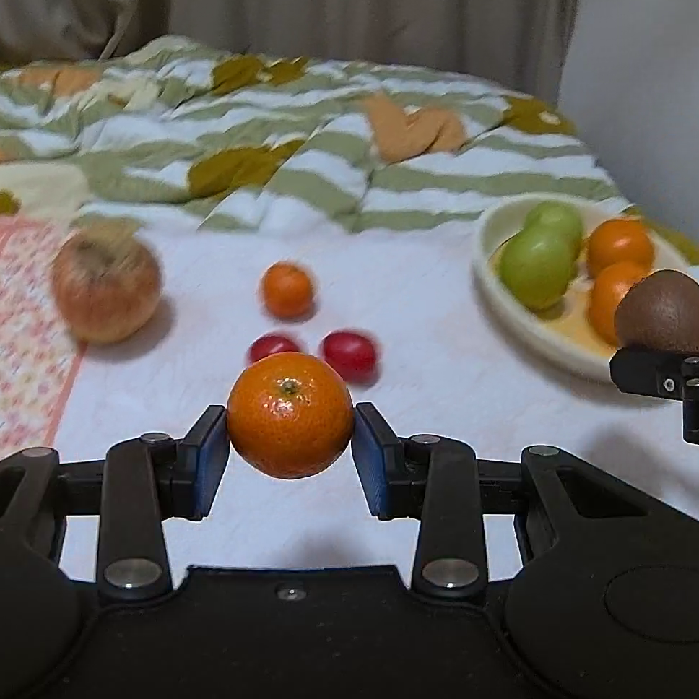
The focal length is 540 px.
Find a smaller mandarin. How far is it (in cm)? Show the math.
Pixel: (287, 289)
Edge pixels: (287, 260), (287, 322)
Apparent size = 322 - 260 = 62 px
Real size ≈ 4.0 cm
Depth = focal length × real size / apparent size = 540 × 4.0 / 62 = 34.8 cm
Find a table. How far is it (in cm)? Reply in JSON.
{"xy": [439, 298], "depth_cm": 37.3}
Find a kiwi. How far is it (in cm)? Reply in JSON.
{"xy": [669, 313], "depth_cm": 17.8}
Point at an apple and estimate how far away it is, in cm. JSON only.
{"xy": [106, 289], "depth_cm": 29.4}
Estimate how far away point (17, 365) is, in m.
0.314
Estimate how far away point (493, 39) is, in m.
1.364
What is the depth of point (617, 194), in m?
0.823
